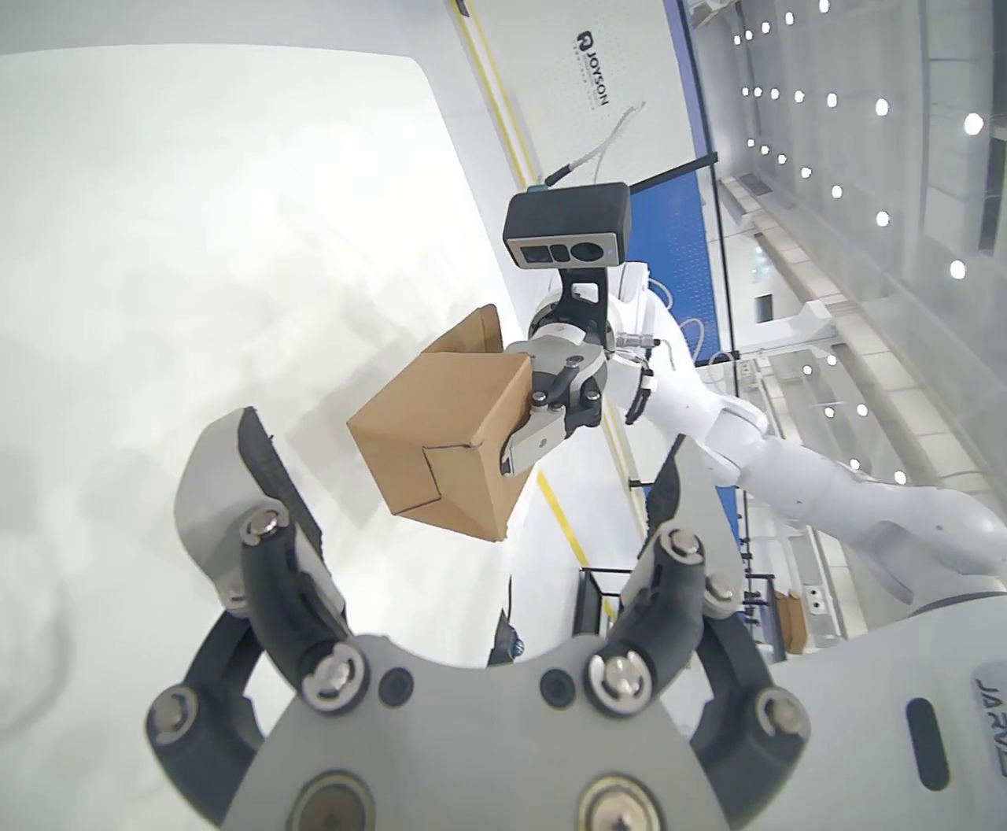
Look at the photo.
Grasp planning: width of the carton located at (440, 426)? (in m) 0.111
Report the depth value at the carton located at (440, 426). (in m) 0.186
